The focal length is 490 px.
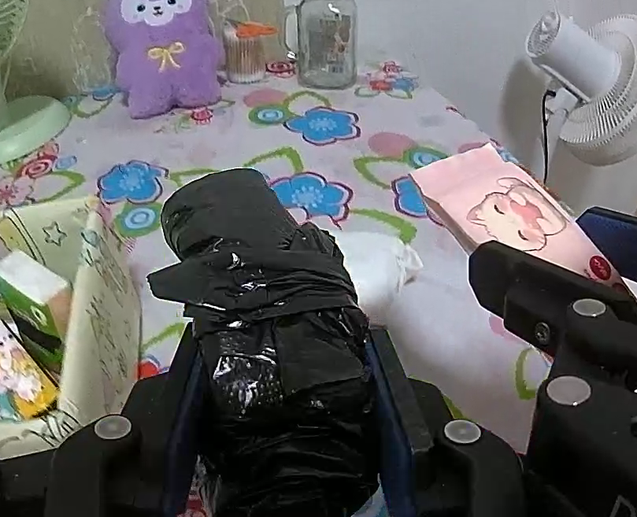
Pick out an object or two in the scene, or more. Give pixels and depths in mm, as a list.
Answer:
- green-and-white carton (33, 299): 218 mm
- flowered tablecloth (316, 127): 525 mm
- pale yellow fabric storage box (96, 292): 212 mm
- cotton-swab holder (245, 51): 597 mm
- purple plush toy (162, 36): 518 mm

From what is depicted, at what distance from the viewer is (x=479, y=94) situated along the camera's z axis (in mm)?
861

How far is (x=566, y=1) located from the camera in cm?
77.6

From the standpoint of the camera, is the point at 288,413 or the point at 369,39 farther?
the point at 369,39

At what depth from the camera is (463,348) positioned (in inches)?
11.82

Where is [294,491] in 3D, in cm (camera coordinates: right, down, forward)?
(-0.4, 4.6, 8.7)

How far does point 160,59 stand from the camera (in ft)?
1.713

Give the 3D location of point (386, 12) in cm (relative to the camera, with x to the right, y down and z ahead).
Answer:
(11.5, -39.1, 70.4)

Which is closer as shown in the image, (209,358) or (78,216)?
(209,358)

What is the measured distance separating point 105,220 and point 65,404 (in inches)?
5.01

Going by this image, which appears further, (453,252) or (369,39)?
(369,39)

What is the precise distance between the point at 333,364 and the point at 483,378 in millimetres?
215

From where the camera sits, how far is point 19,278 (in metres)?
0.228

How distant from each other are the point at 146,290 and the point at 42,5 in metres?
0.497

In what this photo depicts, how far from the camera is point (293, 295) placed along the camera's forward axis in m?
0.109

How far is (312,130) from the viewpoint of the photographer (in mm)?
522

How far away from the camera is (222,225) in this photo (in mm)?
124

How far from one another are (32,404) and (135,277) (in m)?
0.147
